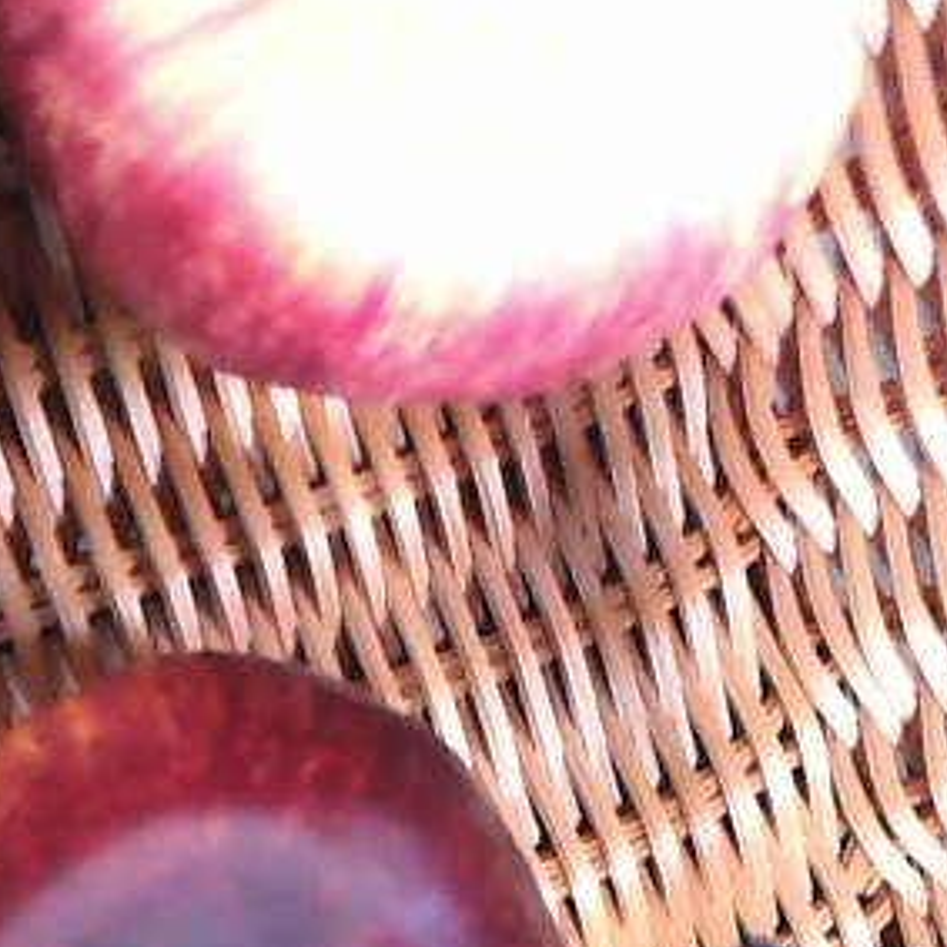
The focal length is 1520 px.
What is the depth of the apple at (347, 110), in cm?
10.6
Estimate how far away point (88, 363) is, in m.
0.159
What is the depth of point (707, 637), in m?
0.170
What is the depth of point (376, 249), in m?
0.102
